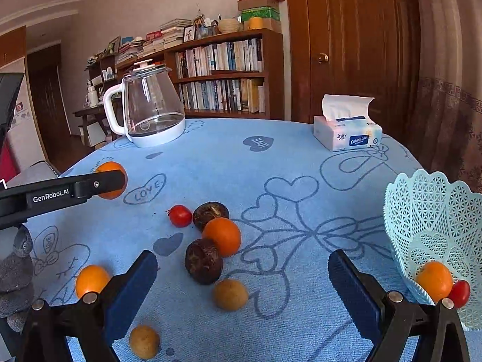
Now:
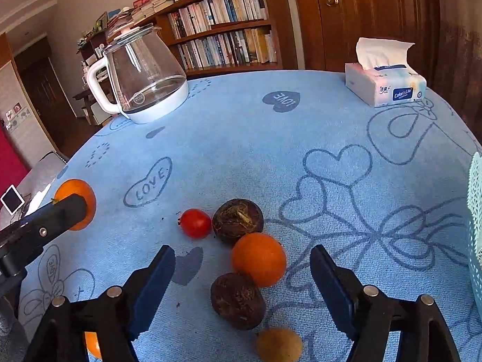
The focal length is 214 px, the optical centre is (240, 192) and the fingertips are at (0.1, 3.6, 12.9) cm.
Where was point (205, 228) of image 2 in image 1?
[187, 219]
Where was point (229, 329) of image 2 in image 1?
[195, 284]
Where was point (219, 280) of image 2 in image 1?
[193, 242]
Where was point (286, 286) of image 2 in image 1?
[240, 259]
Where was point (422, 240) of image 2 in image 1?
[352, 239]
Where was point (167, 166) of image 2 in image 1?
[162, 179]
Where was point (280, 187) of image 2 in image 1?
[244, 199]
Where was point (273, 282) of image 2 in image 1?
[230, 254]
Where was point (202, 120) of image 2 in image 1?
[193, 150]
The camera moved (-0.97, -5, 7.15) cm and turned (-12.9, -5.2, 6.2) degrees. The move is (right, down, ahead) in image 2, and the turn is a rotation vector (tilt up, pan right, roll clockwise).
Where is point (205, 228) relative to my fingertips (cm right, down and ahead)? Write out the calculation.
In image 1: (187, 219)
Lens distortion: small
Corrected for the turn = (187, 219) rotated by (12.9, 5.2, -6.2) degrees = (208, 175)
Disparity in y = 175 - 228 = -53 px
Pixels from centre = 175 - 192 = -17 px
Depth = (focal length * move down - pixels from centre * move ahead) / disparity = (214 * (-5) - (-17) * 7.15) / (-53) = (-1070 - (-121.55)) / (-53) = -948.45 / (-53) = 17.9 cm
Right of the camera = (x - centre x) * depth / focal length = (205 - 240) * 17.9 / 214 = -2.9 cm
Down from the camera = (y - centre y) * depth / focal length = (228 - 192) * 17.9 / 214 = 3.0 cm
From the fingertips = (right, down, depth) - fingertips = (-2.9, 3.0, 17.9) - (0.1, 3.6, 12.9) = (-3.0, -0.6, 5.0) cm
Between the fingers? no
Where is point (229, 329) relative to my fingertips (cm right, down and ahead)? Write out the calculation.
In image 1: (195, 284)
Lens distortion: too large to triangulate
Estimated depth: about 12.9 cm
Right of the camera: about -0.8 cm
Down from the camera: about 9.7 cm
From the fingertips = (right, down, depth) - fingertips = (-0.8, 9.7, 12.9) - (0.1, 3.6, 12.9) = (-0.9, 6.1, 0.0) cm
Between the fingers? no
